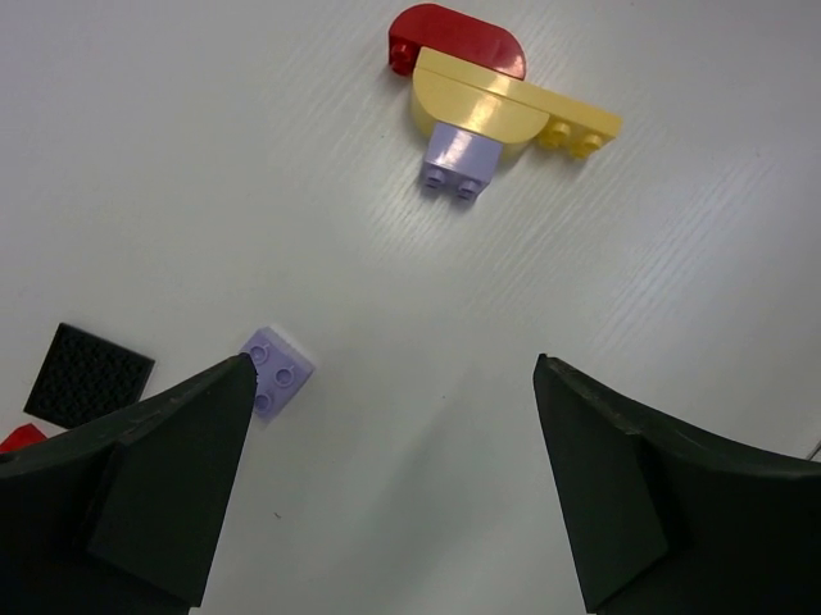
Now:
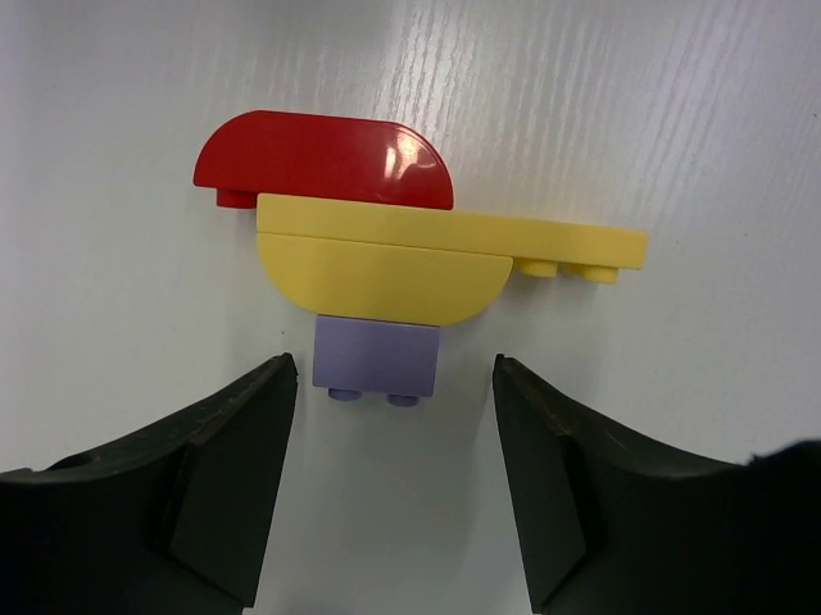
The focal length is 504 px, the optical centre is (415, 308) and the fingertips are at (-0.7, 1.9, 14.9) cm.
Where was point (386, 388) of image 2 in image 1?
[464, 172]
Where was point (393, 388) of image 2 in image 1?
[468, 172]
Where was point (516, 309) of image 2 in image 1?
[534, 166]
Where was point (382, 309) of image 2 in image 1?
[474, 125]
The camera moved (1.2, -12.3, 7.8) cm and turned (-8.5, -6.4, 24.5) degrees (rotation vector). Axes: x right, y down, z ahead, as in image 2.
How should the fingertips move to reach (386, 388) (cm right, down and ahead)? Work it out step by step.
Match in image 1: (464, 172)
Lens distortion: small
Without the rotation = (464, 172) rotated by (8.5, 6.4, -24.5) degrees = (442, 67)
Disparity in y = 67 - 388 = -321 px
Pixels from centre = 67 - 308 = -241 px
Depth = (focal length * move down - pixels from centre * move ahead) / disparity = (504 * (-12.3) - (-241) * 7.8) / (-321) = (-6199.2 - (-1879.8)) / (-321) = -4319.4 / (-321) = 13.5 cm
Right of the camera = (x - centre x) * depth / focal length = (386 - 415) * 13.5 / 504 = -0.8 cm
Down from the camera = (y - centre y) * depth / focal length = (388 - 308) * 13.5 / 504 = 2.1 cm
From the fingertips = (right, down, depth) - fingertips = (-0.8, 2.1, 13.5) - (-0.7, 1.9, 14.9) = (-0.1, 0.2, -1.4) cm
Between the fingers? yes
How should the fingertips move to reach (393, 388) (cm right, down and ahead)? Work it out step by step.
Match in image 1: (468, 172)
Lens distortion: small
Without the rotation = (468, 172) rotated by (8.5, 6.4, -24.5) degrees = (446, 65)
Disparity in y = 65 - 388 = -323 px
Pixels from centre = 65 - 308 = -243 px
Depth = (focal length * move down - pixels from centre * move ahead) / disparity = (504 * (-12.3) - (-243) * 7.8) / (-323) = (-6199.2 - (-1895.4)) / (-323) = -4303.8 / (-323) = 13.3 cm
Right of the camera = (x - centre x) * depth / focal length = (393 - 415) * 13.3 / 504 = -0.6 cm
Down from the camera = (y - centre y) * depth / focal length = (388 - 308) * 13.3 / 504 = 2.1 cm
From the fingertips = (right, down, depth) - fingertips = (-0.6, 2.1, 13.3) - (-0.7, 1.9, 14.9) = (0.1, 0.2, -1.6) cm
Between the fingers? maybe
